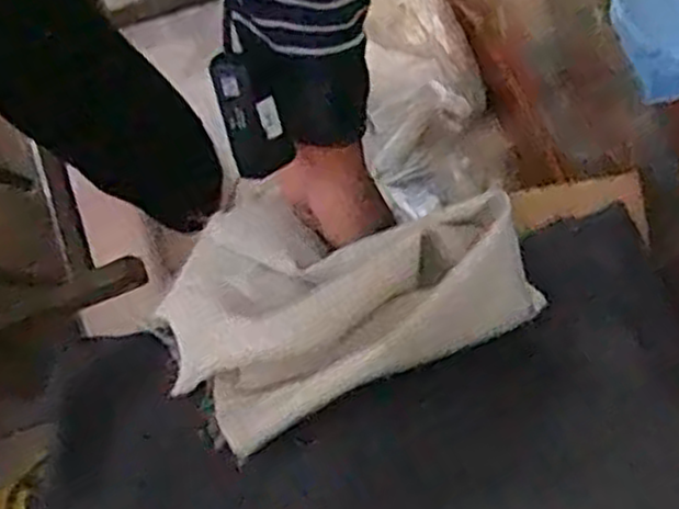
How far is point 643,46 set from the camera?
0.345m

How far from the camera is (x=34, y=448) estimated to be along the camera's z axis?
34.89 inches

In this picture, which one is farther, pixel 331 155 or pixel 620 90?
pixel 620 90

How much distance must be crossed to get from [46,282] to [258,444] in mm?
616

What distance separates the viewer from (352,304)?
498 mm

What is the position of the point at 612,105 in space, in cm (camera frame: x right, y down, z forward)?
(21.2, -11.5, 64.8)

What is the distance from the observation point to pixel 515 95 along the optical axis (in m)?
0.856

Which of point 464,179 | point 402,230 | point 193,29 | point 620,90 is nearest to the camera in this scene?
point 402,230

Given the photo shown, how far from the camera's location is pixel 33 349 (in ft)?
3.080

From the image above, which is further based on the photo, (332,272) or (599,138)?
(599,138)

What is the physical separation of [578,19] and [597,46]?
2.7 centimetres

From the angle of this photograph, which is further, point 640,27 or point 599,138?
point 599,138

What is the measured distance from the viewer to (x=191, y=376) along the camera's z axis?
515 millimetres

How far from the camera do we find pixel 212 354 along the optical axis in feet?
1.655

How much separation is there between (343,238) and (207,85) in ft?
2.532

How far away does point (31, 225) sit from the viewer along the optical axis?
39.63 inches

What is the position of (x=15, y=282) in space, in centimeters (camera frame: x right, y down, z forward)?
(-36.1, 3.1, 96.6)

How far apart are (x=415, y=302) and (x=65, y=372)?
58.9 cm

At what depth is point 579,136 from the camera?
74.0cm

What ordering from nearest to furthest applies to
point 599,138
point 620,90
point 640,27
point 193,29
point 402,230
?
point 640,27, point 402,230, point 620,90, point 599,138, point 193,29

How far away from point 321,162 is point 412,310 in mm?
118

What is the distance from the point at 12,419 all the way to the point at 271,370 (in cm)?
51.3

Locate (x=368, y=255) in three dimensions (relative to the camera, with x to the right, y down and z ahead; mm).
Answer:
(17, 0, 509)
